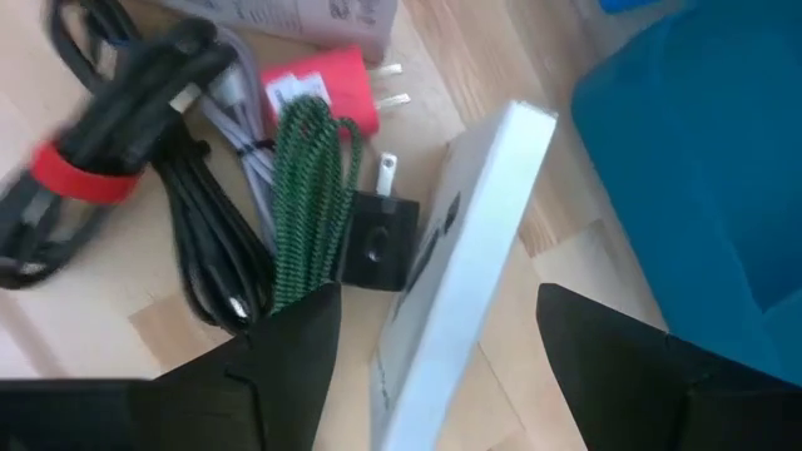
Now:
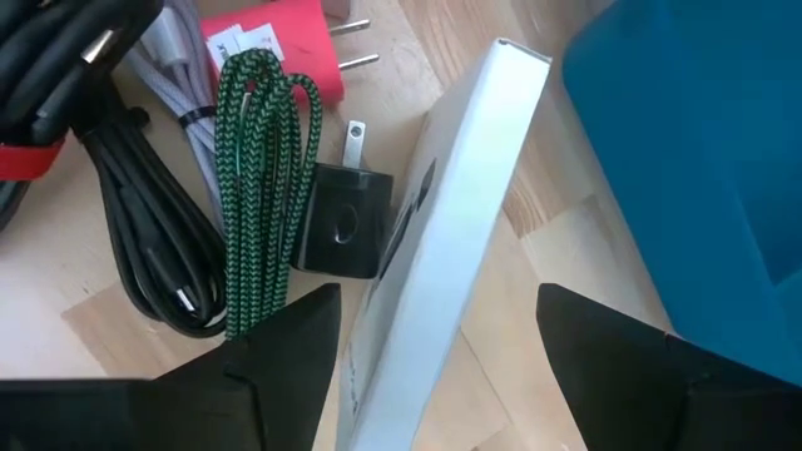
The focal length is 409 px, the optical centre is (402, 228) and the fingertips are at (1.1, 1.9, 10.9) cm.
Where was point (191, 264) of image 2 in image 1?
[244, 278]
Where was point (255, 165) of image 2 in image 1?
[305, 195]
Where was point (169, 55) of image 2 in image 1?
[232, 98]
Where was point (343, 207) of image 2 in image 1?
[377, 229]
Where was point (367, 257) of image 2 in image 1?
[396, 272]
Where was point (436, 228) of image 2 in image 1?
[462, 251]
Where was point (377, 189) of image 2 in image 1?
[405, 213]
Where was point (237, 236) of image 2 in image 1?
[287, 253]
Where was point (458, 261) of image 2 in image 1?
[478, 279]
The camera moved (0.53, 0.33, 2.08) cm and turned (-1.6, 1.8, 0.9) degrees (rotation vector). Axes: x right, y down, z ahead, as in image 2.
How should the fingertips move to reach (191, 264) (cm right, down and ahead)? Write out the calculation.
Match in image 1: (244, 278)
Lens distortion: small
Without the rotation = (244, 278) rotated by (1.6, -1.8, -0.9) degrees = (230, 270)
Shift in x = 230 - 191 = 39 px
Pixels from centre = 230 - 402 = -172 px
Depth = (focal length · move right - pixels from centre · move ahead) / shift = (409 · 0.53 - (-172) · 2.08) / 39 = (216.77 - (-357.76)) / 39 = 574.53 / 39 = 14.7 cm
Right of the camera = (x - centre x) · depth / focal length = (191 - 402) · 14.7 / 409 = -7.6 cm
Down from the camera = (y - centre y) · depth / focal length = (264 - 228) · 14.7 / 409 = 1.3 cm
From the fingertips = (right, down, depth) - fingertips = (-7.6, 1.3, 14.7) - (1.1, 1.9, 10.9) = (-8.7, -0.6, 3.8) cm
Would the fingertips close on that exact spot? no
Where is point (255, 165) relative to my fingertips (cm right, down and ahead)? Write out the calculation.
Match in image 1: (305, 195)
Lens distortion: small
Without the rotation = (305, 195) rotated by (1.6, -1.8, -0.9) degrees = (290, 185)
Shift in x = 290 - 255 = 35 px
Pixels from centre = 290 - 402 = -112 px
Depth = (focal length · move right - pixels from centre · move ahead) / shift = (409 · 0.53 - (-112) · 2.08) / 35 = (216.77 - (-232.96)) / 35 = 449.73 / 35 = 12.8 cm
Right of the camera = (x - centre x) · depth / focal length = (255 - 402) · 12.8 / 409 = -4.6 cm
Down from the camera = (y - centre y) · depth / focal length = (165 - 228) · 12.8 / 409 = -2.0 cm
From the fingertips = (right, down, depth) - fingertips = (-4.6, -2.0, 12.8) - (1.1, 1.9, 10.9) = (-5.7, -3.9, 1.9) cm
Would the fingertips close on that exact spot? no
